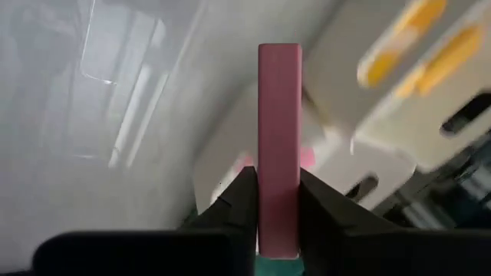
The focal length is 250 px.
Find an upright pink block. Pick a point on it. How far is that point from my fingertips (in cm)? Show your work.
Where the fingertips would meet: at (269, 182), depth ≈ 10.9 cm
Upright pink block: at (280, 146), depth ≈ 8.3 cm
Forward = object depth - fingertip depth = 8.3 - 10.9 = -2.6 cm
Right of the fingertips ≈ 0.1 cm
Down from the fingertips ≈ -1.6 cm
Total distance = √(forward² + right² + down²) = √((-2.6)² + 0.1² + (-1.6)²) = 3.1 cm
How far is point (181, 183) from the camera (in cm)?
25.6
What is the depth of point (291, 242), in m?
0.085
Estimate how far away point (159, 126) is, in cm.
19.8
